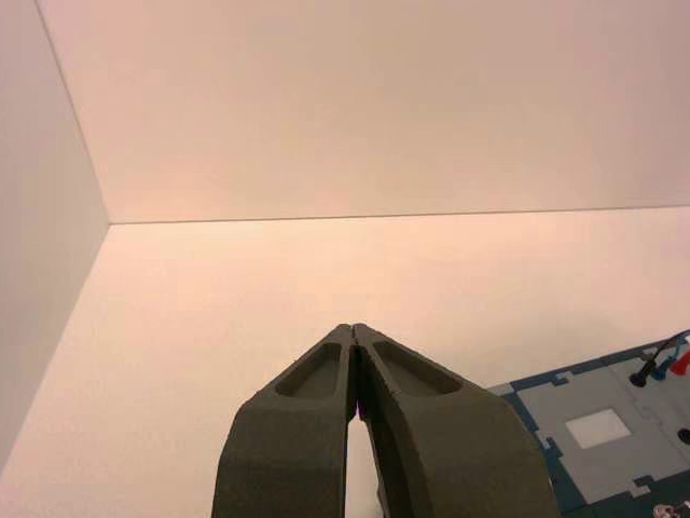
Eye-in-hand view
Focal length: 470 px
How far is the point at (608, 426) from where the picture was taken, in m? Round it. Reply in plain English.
The estimated depth of the point at (608, 426) from the camera is 0.40 metres.

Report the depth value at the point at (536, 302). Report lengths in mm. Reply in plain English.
The point at (536, 302) has a depth from the camera of 603 millimetres.

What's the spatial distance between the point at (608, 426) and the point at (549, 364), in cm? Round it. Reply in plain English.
Straight-line distance, the point at (608, 426) to the point at (549, 364): 14 centimetres.

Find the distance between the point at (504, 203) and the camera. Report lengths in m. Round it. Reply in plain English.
The depth of the point at (504, 203) is 0.74 metres.

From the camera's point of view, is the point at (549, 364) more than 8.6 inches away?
Yes

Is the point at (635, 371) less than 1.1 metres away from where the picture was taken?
Yes

